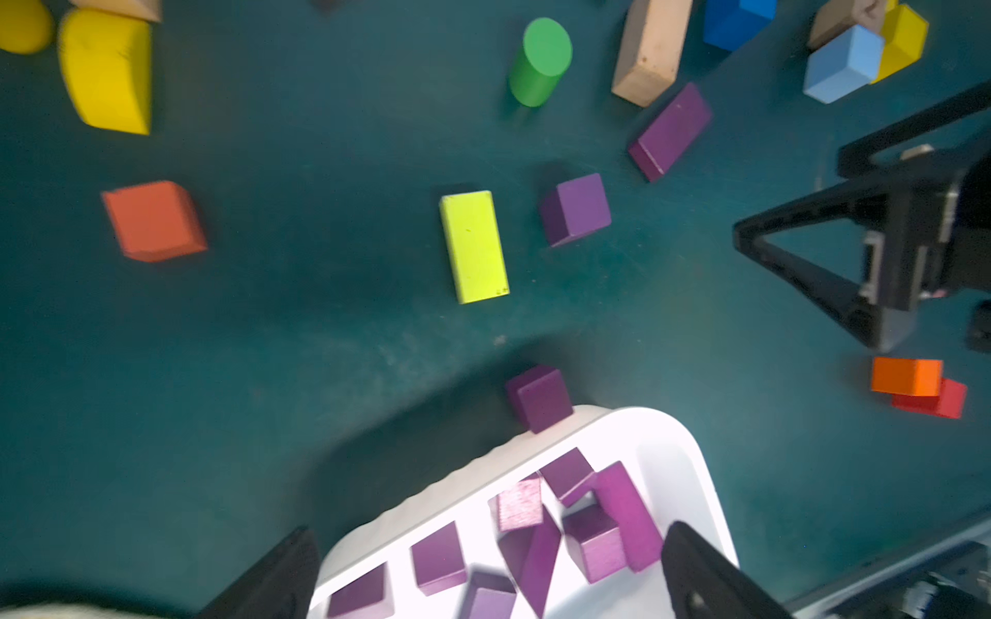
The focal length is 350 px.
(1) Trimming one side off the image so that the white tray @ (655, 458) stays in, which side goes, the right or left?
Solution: Left.
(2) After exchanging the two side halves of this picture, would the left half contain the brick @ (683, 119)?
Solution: Yes.
